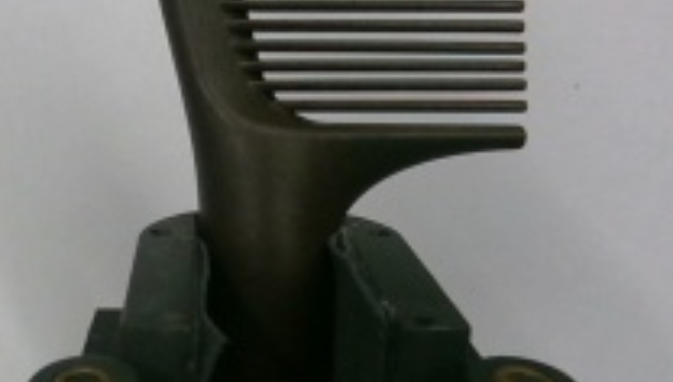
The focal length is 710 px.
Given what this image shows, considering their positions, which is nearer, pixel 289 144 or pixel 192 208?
pixel 289 144

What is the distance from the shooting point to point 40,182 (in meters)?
0.180

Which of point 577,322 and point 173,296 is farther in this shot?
point 577,322

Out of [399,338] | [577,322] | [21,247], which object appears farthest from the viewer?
[577,322]

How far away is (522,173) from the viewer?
0.205 meters

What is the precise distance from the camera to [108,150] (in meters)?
0.187

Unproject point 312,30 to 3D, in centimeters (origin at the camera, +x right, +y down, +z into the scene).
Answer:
(-0.3, -1.6, 7.4)

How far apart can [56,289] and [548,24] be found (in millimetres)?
162

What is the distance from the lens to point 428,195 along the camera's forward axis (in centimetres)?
19.8

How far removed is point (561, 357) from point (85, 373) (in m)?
0.150

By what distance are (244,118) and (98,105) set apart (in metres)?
0.133

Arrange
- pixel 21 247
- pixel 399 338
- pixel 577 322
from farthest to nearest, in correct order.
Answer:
pixel 577 322 > pixel 21 247 > pixel 399 338

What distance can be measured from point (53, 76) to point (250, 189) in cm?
14.2

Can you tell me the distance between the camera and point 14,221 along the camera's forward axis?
175 mm

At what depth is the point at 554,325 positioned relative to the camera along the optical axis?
7.51 inches

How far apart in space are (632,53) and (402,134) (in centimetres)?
17.4

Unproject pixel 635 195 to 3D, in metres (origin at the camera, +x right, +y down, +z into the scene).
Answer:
(0.080, 0.002, 0.209)

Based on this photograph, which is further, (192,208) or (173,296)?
(192,208)

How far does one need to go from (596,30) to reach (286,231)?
0.179 metres

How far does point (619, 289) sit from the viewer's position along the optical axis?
0.198m

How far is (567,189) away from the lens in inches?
8.12

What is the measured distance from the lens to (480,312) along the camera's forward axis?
0.188 m

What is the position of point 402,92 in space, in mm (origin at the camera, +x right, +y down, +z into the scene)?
(6, -10, 74)
